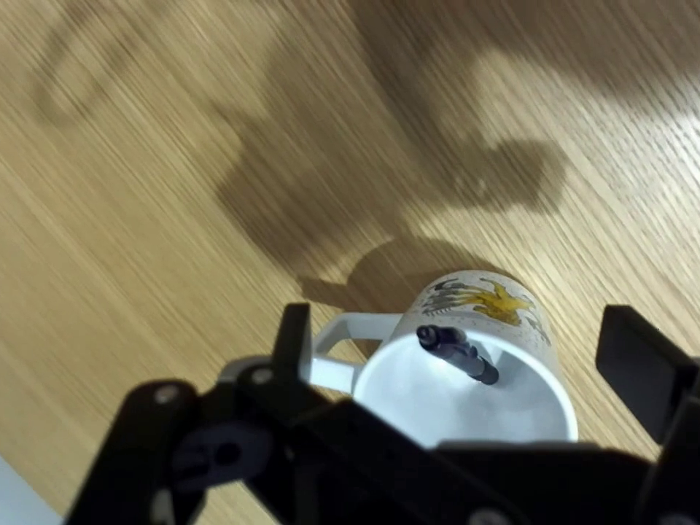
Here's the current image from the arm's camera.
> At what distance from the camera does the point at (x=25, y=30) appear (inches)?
12.8 inches.
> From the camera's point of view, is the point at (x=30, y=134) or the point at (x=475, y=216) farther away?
The point at (x=30, y=134).
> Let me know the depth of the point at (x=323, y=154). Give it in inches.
11.6 inches.
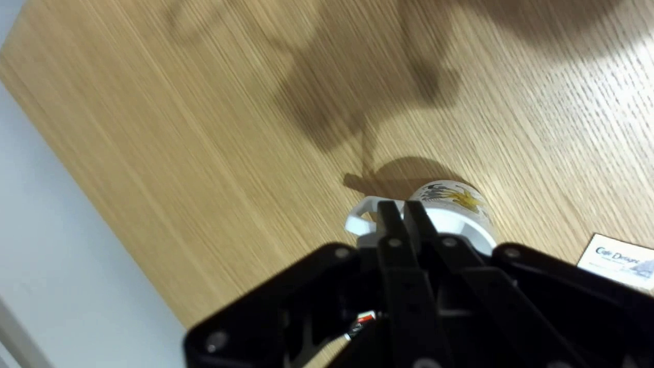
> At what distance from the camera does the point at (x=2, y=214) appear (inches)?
19.9 inches.
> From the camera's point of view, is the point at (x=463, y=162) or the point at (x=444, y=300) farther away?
The point at (x=463, y=162).
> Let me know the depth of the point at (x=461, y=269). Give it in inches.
4.2 inches.
